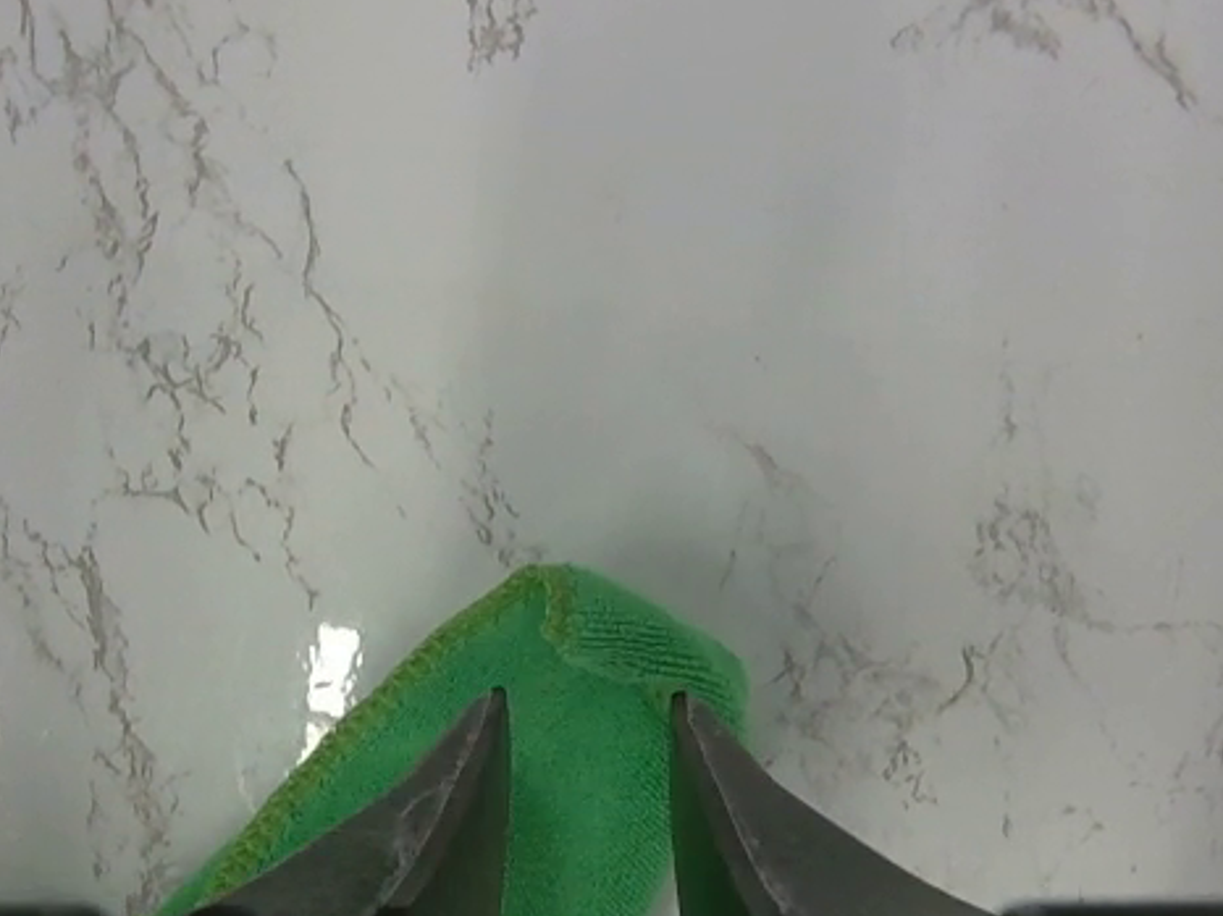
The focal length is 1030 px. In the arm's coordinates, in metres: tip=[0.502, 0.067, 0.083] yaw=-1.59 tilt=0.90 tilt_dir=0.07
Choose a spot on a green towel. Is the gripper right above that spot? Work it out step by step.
Green towel: at (589, 660)
Where the gripper would land: (611, 705)
Error right in the image ≈ -0.004 m
Error up in the image ≈ 0.009 m
Image right, in the arm's axes = (cos(yaw), sin(yaw)) = (cos(-1.59), sin(-1.59)) = (-0.019, -1.000)
Image up, in the arm's axes = (-sin(yaw), cos(yaw)) = (1.000, -0.019)
Move = error right × image right + error up × image up = -0.004 × (-0.019, -1.000) + 0.009 × (1.000, -0.019) = (0.009, 0.004) m
New position = tip + move = (0.502, 0.067) + (0.009, 0.004) = (0.511, 0.071) m
Distance to move = √(0.009² + 0.004²) = 0.010 m
Lined up (within 0.02 m)? 0.010 < 0.02, so yes
